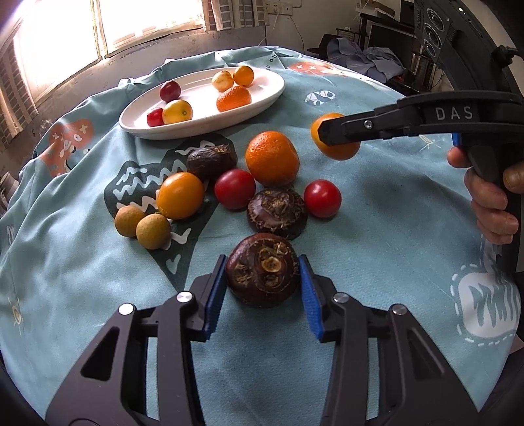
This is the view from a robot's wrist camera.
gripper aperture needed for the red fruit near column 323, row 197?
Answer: 2.9 centimetres
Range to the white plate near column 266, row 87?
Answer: 28.8 centimetres
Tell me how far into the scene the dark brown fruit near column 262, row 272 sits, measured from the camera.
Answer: 10.0 centimetres
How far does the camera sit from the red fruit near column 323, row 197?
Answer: 13.6 centimetres
